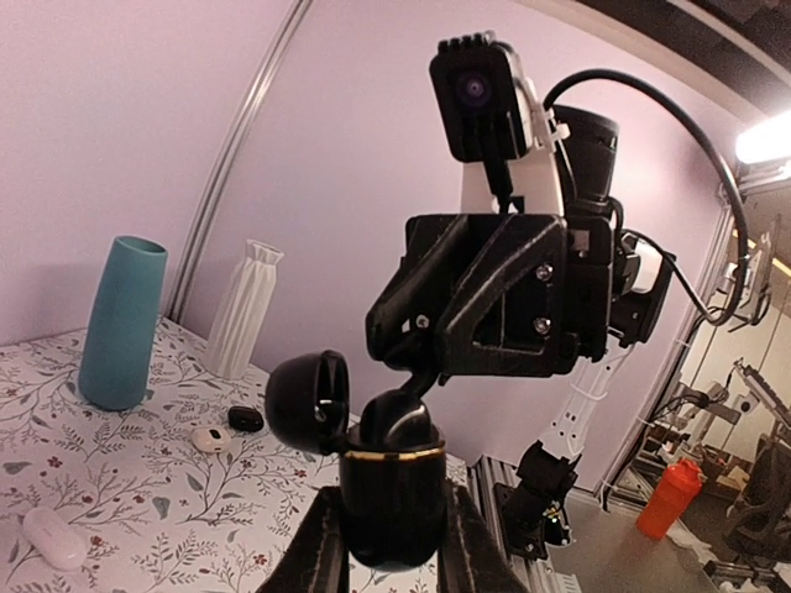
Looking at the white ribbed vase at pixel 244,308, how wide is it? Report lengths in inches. My estimate is 3.1 inches.
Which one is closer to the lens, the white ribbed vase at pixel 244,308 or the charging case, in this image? the charging case
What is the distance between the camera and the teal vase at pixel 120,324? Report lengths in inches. I'd estimate 16.9 inches.
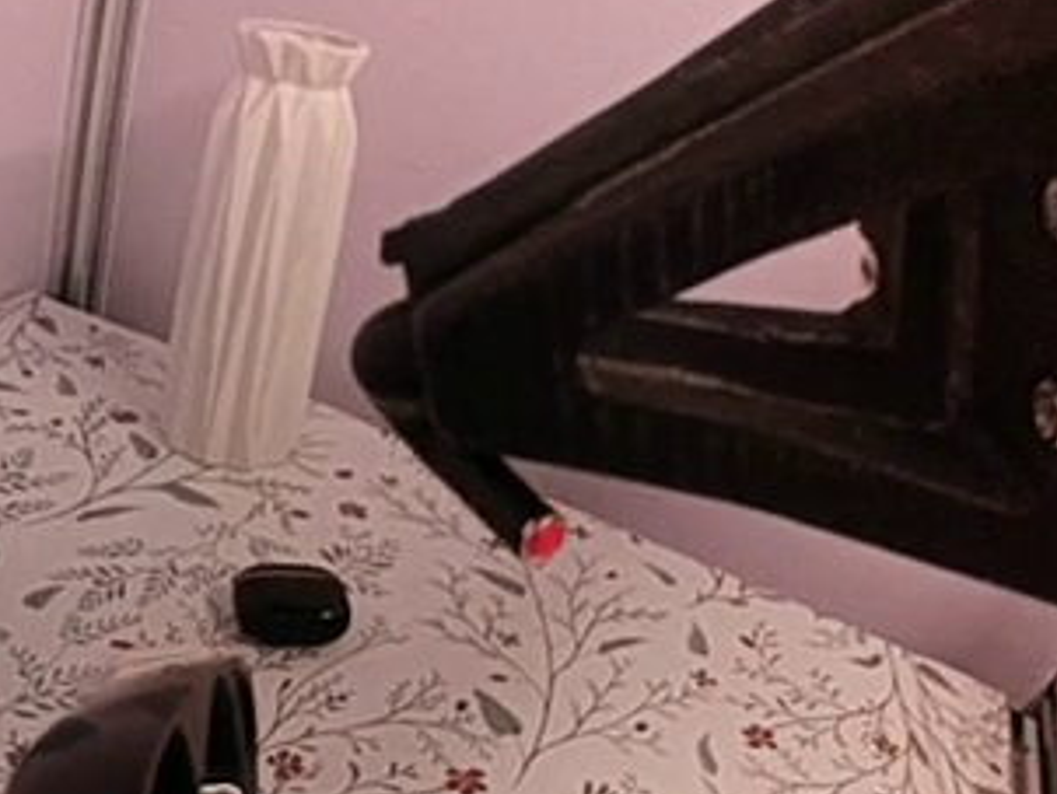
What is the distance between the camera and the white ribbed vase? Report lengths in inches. I'd estimate 23.4 inches.
